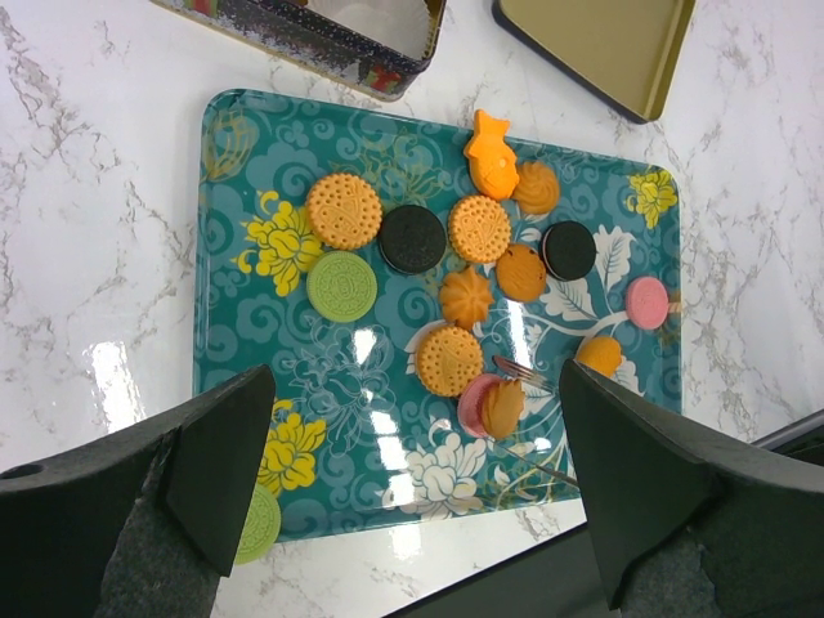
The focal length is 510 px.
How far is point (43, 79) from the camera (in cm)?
26.9
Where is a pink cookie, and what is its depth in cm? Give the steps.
Location: (648, 301)
Edge pixels: (646, 277), (646, 328)
Size in the image = 328 - 277 = 51 px
Real size ≈ 4.3 cm
Depth = focal length * real size / size in the image = 510 * 4.3 / 51 = 43.0 cm
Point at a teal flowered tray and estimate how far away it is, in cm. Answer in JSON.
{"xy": [367, 451], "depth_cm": 32.7}
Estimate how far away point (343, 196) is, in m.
0.315
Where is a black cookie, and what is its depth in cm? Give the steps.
Location: (410, 237)
Edge pixels: (396, 209), (426, 269)
Size in the image = sqrt((426 - 396)^2 + (269 - 209)^2) = 67 px
Real size ≈ 4.3 cm
Depth = focal length * real size / size in the image = 510 * 4.3 / 67 = 32.7 cm
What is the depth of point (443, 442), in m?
0.348
